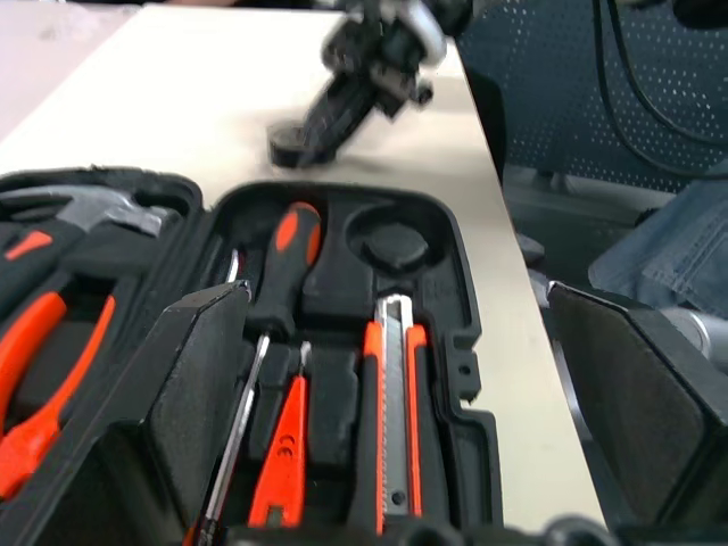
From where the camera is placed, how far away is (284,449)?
0.169 m

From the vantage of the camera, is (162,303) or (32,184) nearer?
(162,303)

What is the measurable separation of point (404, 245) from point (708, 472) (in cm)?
19.9

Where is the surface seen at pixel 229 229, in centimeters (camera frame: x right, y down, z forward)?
(-7.6, -2.6, 25.5)

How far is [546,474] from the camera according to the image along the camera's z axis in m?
0.182

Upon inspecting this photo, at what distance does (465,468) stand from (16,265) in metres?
0.231

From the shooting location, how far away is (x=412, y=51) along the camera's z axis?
0.873 feet

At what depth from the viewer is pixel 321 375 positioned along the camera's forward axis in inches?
7.51

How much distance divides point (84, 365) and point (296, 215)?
0.128 m

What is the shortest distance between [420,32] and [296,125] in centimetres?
12.7

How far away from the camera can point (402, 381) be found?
0.190 m

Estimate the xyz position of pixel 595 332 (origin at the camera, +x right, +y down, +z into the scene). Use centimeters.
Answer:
(4.4, 1.1, 8.4)

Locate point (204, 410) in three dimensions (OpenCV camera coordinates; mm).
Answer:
(-27, 23, 76)

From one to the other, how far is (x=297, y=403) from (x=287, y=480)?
3.1cm

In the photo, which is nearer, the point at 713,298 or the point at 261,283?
the point at 261,283

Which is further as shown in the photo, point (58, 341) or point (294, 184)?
point (294, 184)

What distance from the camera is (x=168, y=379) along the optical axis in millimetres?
64

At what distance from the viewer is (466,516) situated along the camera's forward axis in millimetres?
154

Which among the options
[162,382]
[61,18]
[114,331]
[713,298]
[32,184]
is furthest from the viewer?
[713,298]

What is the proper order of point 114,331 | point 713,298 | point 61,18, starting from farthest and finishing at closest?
point 713,298 → point 61,18 → point 114,331

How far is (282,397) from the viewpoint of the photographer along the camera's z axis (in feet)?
0.613

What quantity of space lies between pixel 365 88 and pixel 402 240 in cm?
10.8

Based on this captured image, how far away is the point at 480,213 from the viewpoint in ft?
0.974
